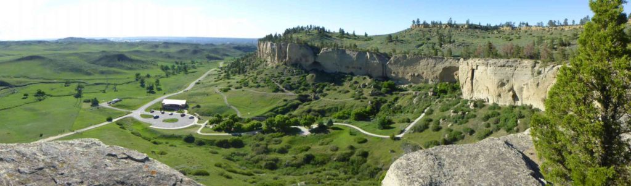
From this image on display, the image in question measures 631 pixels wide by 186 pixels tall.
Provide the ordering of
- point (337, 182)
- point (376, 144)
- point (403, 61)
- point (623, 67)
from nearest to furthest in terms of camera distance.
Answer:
point (623, 67) < point (337, 182) < point (376, 144) < point (403, 61)

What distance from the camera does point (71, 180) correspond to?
33.2 feet

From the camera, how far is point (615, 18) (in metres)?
10.4

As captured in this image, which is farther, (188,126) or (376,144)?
(188,126)

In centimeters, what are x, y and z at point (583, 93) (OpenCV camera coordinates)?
(796, 0, 1051)

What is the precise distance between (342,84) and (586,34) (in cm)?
6819

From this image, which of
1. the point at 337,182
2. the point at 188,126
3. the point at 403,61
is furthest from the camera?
the point at 403,61

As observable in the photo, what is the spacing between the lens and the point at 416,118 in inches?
1951

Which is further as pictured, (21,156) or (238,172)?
(238,172)

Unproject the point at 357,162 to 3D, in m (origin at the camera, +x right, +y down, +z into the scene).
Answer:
(4.57, 7.59, 38.94)

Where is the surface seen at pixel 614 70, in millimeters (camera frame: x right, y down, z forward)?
(8528, -650, 10094)

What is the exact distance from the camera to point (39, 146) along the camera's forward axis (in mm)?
11414

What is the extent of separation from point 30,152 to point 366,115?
51.3 metres

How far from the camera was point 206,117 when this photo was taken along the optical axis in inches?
2655

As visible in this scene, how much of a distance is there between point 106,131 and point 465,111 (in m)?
49.8

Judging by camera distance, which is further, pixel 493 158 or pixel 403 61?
pixel 403 61

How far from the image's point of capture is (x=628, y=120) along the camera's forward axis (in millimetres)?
10273

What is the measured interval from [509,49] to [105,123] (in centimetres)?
6705

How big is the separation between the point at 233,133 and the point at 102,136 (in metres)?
17.3

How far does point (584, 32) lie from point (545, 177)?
15.6 ft

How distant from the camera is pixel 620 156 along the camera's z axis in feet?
33.7

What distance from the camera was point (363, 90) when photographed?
71688 mm

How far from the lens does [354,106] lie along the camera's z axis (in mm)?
65375
